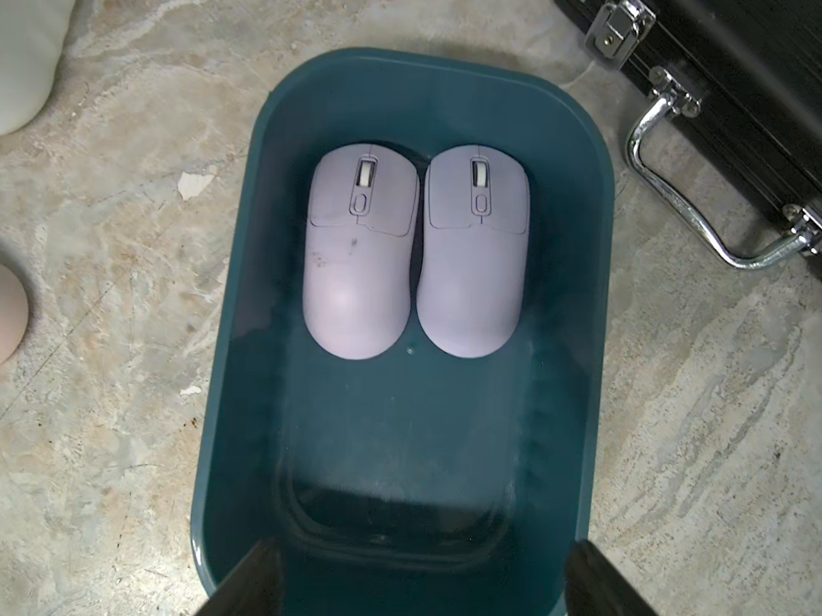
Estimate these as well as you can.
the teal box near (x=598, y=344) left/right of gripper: Right
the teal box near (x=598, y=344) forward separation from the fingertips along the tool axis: 106 millimetres
